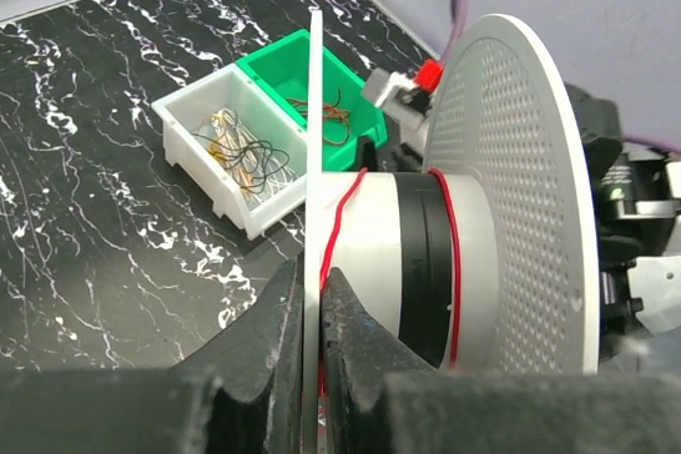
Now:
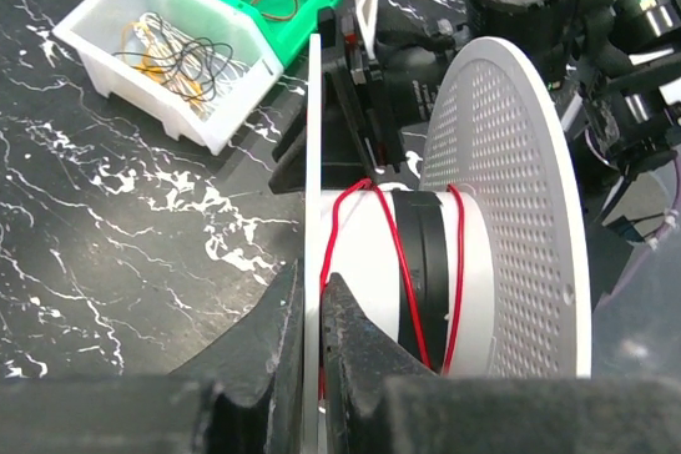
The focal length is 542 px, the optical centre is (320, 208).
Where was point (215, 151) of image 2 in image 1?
[250, 236]
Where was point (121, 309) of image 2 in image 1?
[130, 349]
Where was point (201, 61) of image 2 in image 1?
[258, 159]
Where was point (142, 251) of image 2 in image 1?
[163, 303]
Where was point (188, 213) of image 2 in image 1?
[212, 282]
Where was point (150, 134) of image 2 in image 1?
[198, 206]
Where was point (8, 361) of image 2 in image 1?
[19, 366]
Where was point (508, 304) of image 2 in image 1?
moved
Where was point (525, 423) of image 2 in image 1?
on the gripper
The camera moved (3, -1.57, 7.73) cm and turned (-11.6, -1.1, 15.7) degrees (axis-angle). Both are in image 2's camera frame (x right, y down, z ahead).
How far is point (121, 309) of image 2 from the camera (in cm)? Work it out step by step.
In image 1: (130, 349)
Lens distortion: small
With the camera's turn undone = (130, 349) rotated by (11.6, 1.1, -15.7) degrees = (177, 279)
Parallax in x = 177 − 121 = 56 px
Pixels from centre = 177 − 320 = -143 px
Depth = (focal length × move right − pixels from centre × move ahead) ÷ parallax = (542 × 3 − (-143) × 7.73) ÷ 56 = (1626 − (-1105.39)) ÷ 56 = 2731.39 ÷ 56 = 48.8 cm
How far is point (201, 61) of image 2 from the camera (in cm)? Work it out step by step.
In image 1: (258, 159)
Lens distortion: small
With the camera's turn undone = (258, 159) rotated by (11.6, 1.1, -15.7) degrees = (240, 65)
Parallax in x = 240 − 201 = 39 px
Pixels from centre = 240 − 320 = -80 px
Depth = (focal length × move right − pixels from centre × move ahead) ÷ parallax = (542 × 3 − (-80) × 7.73) ÷ 39 = (1626 − (-618.4)) ÷ 39 = 2244.4 ÷ 39 = 57.5 cm
